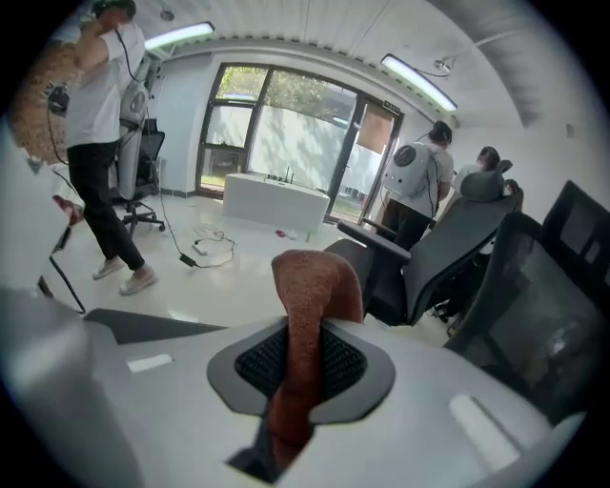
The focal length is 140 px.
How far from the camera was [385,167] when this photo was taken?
2.452 metres

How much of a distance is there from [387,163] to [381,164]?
0.116 metres

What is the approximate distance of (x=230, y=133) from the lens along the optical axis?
6.610ft

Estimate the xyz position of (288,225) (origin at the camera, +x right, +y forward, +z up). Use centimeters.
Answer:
(-25.2, 204.5, 27.4)

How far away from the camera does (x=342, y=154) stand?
237.5 centimetres

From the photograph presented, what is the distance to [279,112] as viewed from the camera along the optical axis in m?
1.965

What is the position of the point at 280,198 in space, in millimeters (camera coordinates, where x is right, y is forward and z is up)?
(-337, 1866, 614)

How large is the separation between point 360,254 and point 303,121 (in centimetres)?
256.4

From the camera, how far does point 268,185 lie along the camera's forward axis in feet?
5.813

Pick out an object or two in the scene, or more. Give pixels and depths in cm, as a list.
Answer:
- cloth (310, 286): 9.7 cm

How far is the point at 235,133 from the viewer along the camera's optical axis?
2.030 metres

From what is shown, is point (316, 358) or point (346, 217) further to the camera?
point (346, 217)

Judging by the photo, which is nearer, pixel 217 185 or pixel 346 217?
pixel 217 185

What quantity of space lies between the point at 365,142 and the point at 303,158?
123.2 centimetres

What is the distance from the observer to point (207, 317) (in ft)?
2.169

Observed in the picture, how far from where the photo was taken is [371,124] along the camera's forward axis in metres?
2.107

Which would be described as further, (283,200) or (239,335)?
(283,200)

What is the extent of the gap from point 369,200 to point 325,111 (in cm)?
190.5
